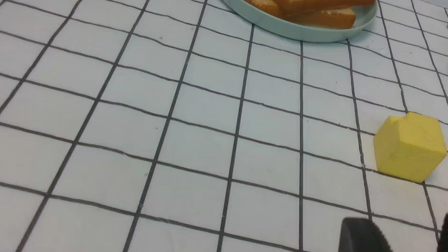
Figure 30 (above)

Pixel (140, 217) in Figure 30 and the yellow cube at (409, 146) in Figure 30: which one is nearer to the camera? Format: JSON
{"result": "pixel (140, 217) in Figure 30"}
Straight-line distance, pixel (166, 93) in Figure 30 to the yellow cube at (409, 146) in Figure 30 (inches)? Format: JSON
{"result_in": 6.9}
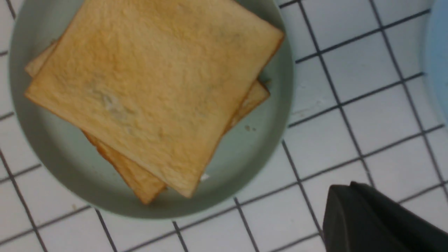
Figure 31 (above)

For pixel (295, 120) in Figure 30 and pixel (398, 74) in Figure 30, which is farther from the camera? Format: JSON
{"result": "pixel (398, 74) in Figure 30"}
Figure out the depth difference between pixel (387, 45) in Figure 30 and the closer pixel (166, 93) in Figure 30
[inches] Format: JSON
{"result_in": 5.8}
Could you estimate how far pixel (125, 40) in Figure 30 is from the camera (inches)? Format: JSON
{"result_in": 13.8}
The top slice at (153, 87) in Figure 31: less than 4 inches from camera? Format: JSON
{"result": false}
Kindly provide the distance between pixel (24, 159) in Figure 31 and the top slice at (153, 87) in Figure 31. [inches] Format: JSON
{"result_in": 4.5}
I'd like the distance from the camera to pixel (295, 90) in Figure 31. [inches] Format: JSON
{"result_in": 9.3}
